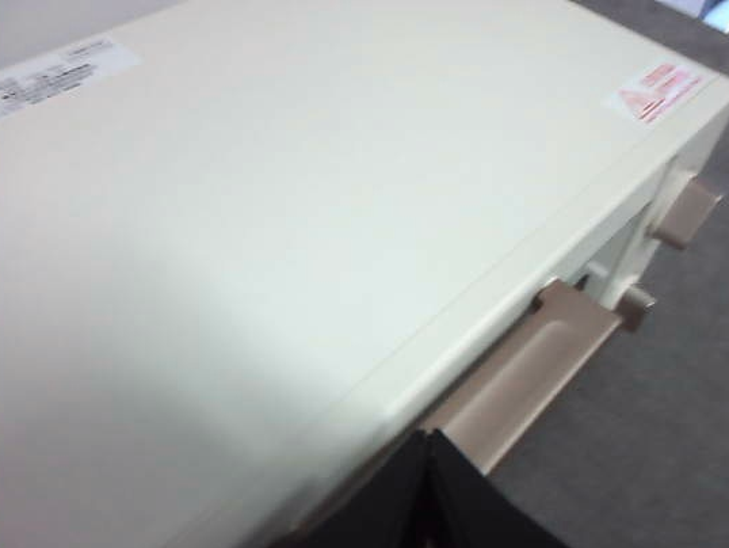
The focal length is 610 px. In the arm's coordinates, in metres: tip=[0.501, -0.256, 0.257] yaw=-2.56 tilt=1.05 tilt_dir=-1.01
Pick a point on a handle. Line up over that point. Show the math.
Handle: pixel (518, 387)
Where the gripper would land: (424, 534)
Error right in the image ≈ 0.029 m
Error up in the image ≈ 0.051 m
Image right, in the arm's axes = (cos(yaw), sin(yaw)) = (cos(-2.56), sin(-2.56)) = (-0.836, -0.549)
Image up, in the arm's axes = (-sin(yaw), cos(yaw)) = (0.549, -0.836)
Move = error right × image right + error up × image up = 0.029 × (-0.836, -0.549) + 0.051 × (0.549, -0.836) = (0.004, -0.059) m
New position = tip + move = (0.501, -0.256) + (0.004, -0.059) = (0.505, -0.315) m
Distance to move = √(0.004² + (-0.059)²) = 0.059 m
Lined up before moving (within 0.02 m)? 0.059 ≥ 0.02, so no
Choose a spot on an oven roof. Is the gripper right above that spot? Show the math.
Oven roof: pixel (321, 204)
Where the gripper would land: (424, 534)
Error right in the image ≈ -0.036 m
Error up in the image ≈ 0.111 m
Image right, in the arm's axes = (cos(yaw), sin(yaw)) = (cos(-2.56), sin(-2.56)) = (-0.836, -0.549)
Image up, in the arm's axes = (-sin(yaw), cos(yaw)) = (0.549, -0.836)
Move = error right × image right + error up × image up = -0.036 × (-0.836, -0.549) + 0.111 × (0.549, -0.836) = (0.091, -0.073) m
New position = tip + move = (0.501, -0.256) + (0.091, -0.073) = (0.592, -0.329) m
Distance to move = √(0.091² + (-0.073)²) = 0.117 m
Lined up (within 0.02 m)? 0.117 ≥ 0.02, so no
